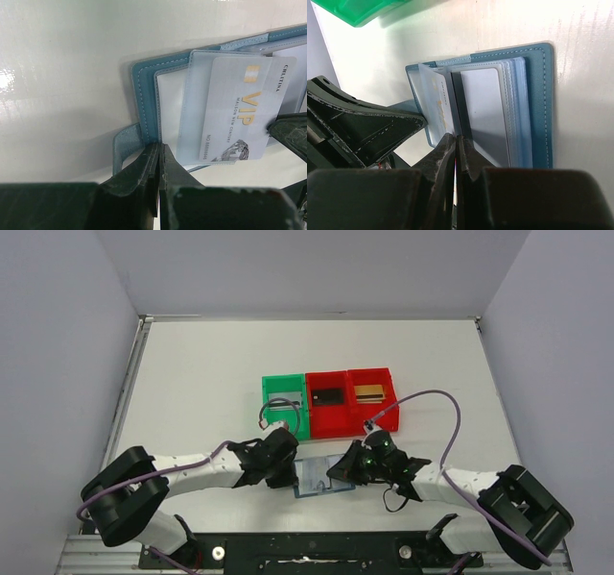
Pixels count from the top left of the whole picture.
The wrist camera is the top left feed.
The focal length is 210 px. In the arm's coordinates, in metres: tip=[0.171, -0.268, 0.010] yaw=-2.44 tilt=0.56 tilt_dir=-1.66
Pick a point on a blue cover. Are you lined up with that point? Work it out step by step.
Blue cover: pixel (145, 95)
Spot straight below the gripper: (158, 145)
Error right in the picture ≈ -0.010 m
Error up in the picture ≈ 0.041 m
Picture right, in the arm's axes = (cos(yaw), sin(yaw)) = (cos(-2.44), sin(-2.44)) = (-0.764, -0.645)
Picture up, in the arm's axes = (-sin(yaw), cos(yaw)) = (0.645, -0.764)
Move = error right * picture right + error up * picture up = -0.010 * (-0.764, -0.645) + 0.041 * (0.645, -0.764) = (0.034, -0.025) m
New position = tip + move = (0.171, -0.268) + (0.034, -0.025) = (0.205, -0.293) m
Length of the move = sqrt(0.034^2 + (-0.025)^2) = 0.042 m
Lined up (within 0.02 m)? 0.042 >= 0.02, so no
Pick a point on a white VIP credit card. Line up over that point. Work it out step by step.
White VIP credit card: pixel (242, 111)
Spot straight below the gripper: (158, 145)
Error right in the picture ≈ 0.055 m
Error up in the picture ≈ 0.025 m
Picture right, in the arm's axes = (cos(yaw), sin(yaw)) = (cos(-2.44), sin(-2.44)) = (-0.764, -0.645)
Picture up, in the arm's axes = (-sin(yaw), cos(yaw)) = (0.645, -0.764)
Move = error right * picture right + error up * picture up = 0.055 * (-0.764, -0.645) + 0.025 * (0.645, -0.764) = (-0.026, -0.055) m
New position = tip + move = (0.171, -0.268) + (-0.026, -0.055) = (0.145, -0.323) m
Length of the move = sqrt((-0.026)^2 + (-0.055)^2) = 0.061 m
Lined up before the move (within 0.02 m)? 0.061 >= 0.02, so no
